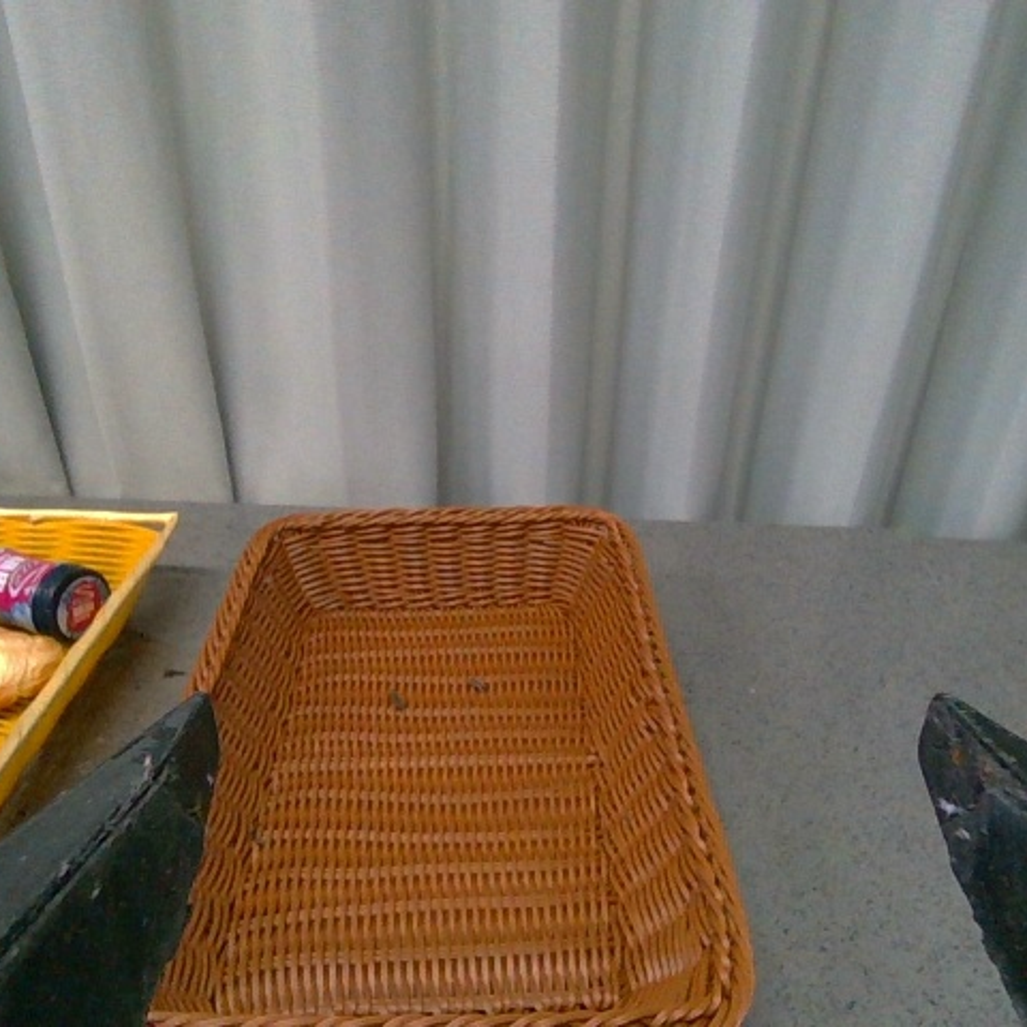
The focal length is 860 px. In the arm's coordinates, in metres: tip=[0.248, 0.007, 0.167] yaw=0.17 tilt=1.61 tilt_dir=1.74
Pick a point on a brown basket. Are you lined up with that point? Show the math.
Brown basket: pixel (441, 814)
Where the gripper would land if it went straight down: below the image
Gap right in the image ≈ -0.034 m
Gap up in the image ≈ 0.222 m
Image right, in the arm's axes = (cos(yaw), sin(yaw)) = (cos(0.17), sin(0.17)) = (0.986, 0.169)
Image up, in the arm's axes = (-sin(yaw), cos(yaw)) = (-0.169, 0.986)
Move = gap right × image right + gap up × image up = -0.034 × (0.986, 0.169) + 0.222 × (-0.169, 0.986) = (-0.071, 0.213) m
New position = tip + move = (0.248, 0.007) + (-0.071, 0.213) = (0.177, 0.220) m
Distance to move = √((-0.071)² + 0.213²) = 0.225 m
Lined up (within 0.02 m)? 0.225 ≥ 0.02, so no
